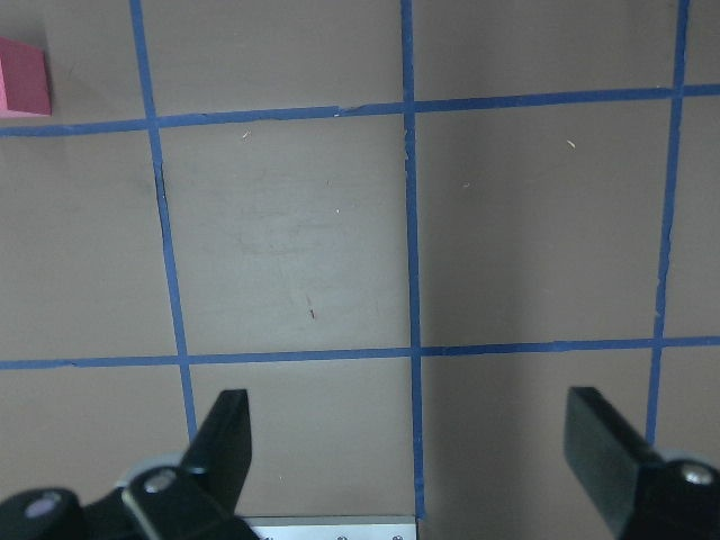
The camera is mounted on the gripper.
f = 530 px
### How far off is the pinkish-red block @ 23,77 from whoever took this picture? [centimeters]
Approximately 45.6 centimeters

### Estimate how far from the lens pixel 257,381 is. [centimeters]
Approximately 54.9 centimeters

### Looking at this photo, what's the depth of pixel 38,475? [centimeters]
Approximately 58.5 centimeters

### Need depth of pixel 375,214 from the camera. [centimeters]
Approximately 50.4 centimeters

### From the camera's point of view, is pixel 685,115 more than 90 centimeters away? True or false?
False

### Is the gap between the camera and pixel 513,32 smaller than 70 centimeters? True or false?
True

